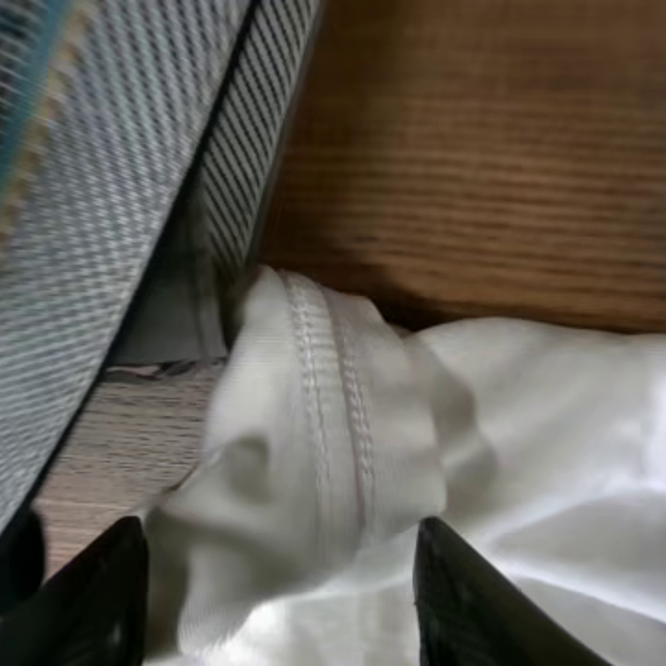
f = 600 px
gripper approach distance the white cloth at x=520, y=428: 4 cm
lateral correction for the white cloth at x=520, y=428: right
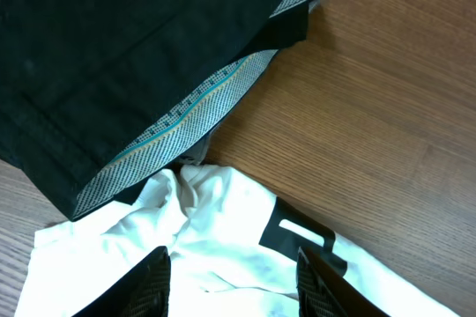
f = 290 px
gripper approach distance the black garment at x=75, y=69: 7 cm
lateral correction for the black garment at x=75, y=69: left
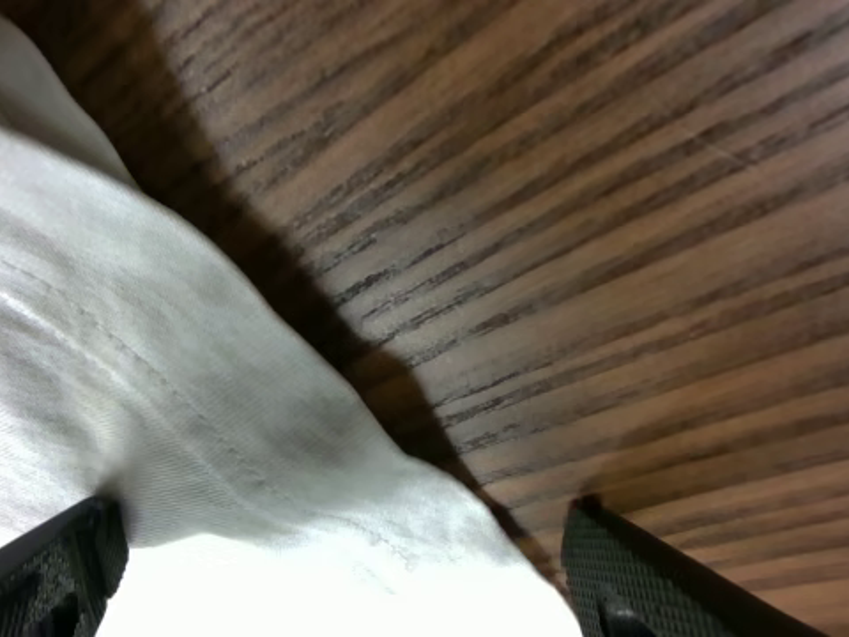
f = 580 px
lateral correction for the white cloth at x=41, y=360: left
